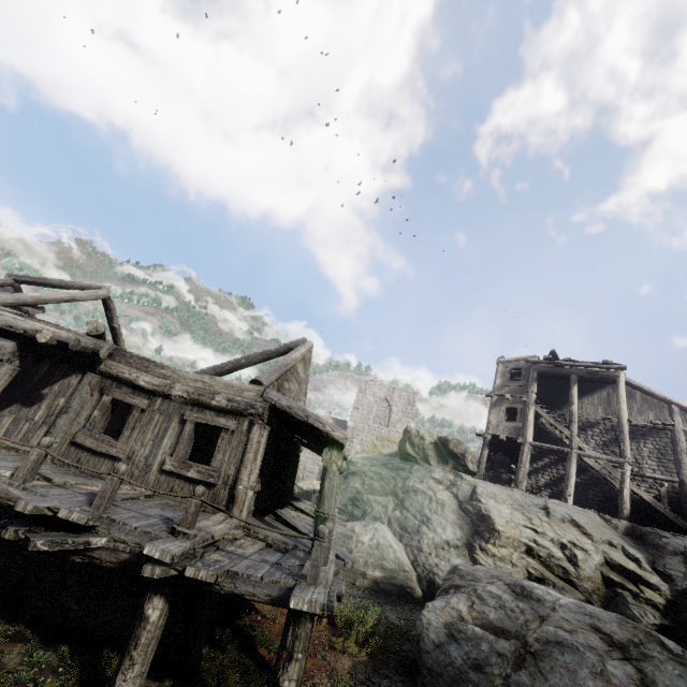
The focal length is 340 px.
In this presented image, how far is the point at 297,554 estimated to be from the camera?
7.09 meters

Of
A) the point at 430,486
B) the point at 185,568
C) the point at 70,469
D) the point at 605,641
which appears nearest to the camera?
the point at 185,568

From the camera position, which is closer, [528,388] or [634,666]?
[634,666]

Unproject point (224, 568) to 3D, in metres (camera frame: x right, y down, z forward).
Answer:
(-1.80, 3.41, 5.21)

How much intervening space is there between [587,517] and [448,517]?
6.44 metres

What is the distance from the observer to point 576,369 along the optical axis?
2139 cm

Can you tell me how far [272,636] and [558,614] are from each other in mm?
6604

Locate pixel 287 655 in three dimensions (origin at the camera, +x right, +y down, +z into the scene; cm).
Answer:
(-79, 438, 482)

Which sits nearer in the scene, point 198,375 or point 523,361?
point 198,375

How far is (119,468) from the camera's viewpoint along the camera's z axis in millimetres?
5961

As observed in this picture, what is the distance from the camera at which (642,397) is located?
2097 centimetres

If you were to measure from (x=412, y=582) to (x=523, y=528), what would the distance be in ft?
17.5

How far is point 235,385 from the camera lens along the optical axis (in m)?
8.92

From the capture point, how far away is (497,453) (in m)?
25.2

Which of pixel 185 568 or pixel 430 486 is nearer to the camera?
pixel 185 568

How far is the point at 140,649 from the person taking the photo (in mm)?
4957

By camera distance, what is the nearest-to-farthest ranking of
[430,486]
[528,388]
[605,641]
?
[605,641], [430,486], [528,388]

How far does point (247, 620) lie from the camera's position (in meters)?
8.96

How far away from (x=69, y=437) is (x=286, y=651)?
716 centimetres

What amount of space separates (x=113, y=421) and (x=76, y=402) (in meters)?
10.6

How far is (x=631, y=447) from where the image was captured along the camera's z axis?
2008 cm

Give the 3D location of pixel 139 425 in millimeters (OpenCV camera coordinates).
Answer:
(-5088, 2043, 8547)

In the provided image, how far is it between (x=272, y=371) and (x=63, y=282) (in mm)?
12167
